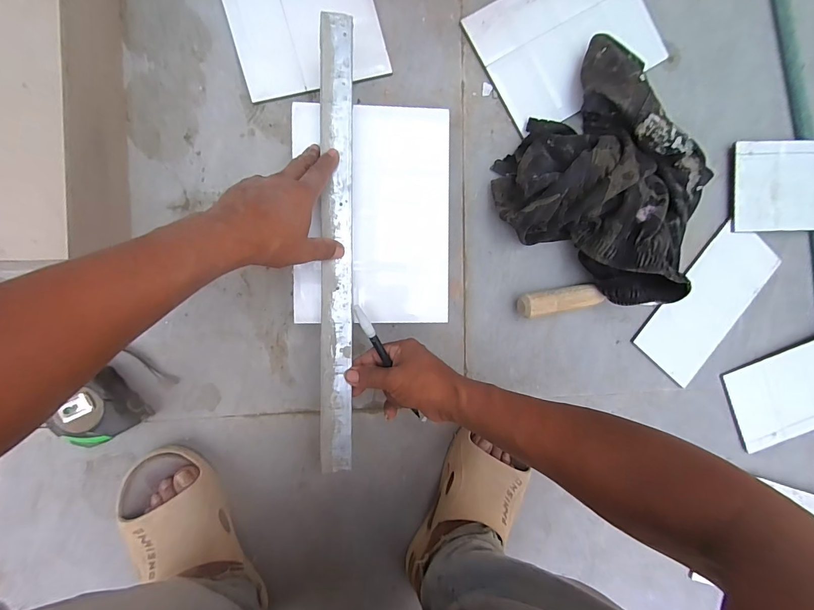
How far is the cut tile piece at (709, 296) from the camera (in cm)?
55.7
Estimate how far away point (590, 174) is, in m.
0.436
